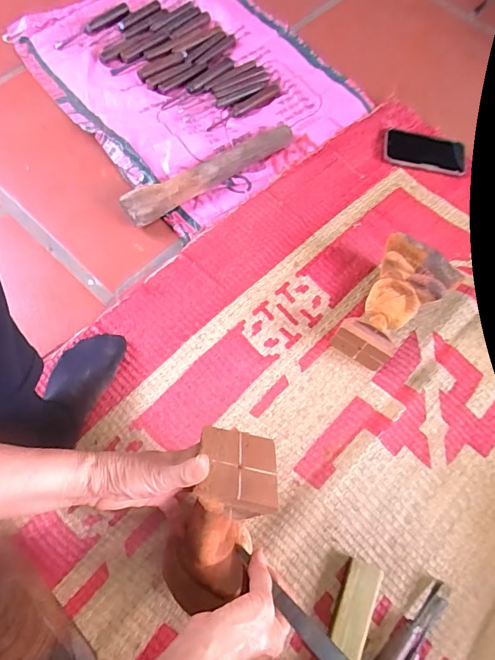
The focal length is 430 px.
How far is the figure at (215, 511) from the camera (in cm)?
44.2
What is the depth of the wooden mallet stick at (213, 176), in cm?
73.2
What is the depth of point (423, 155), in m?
0.779
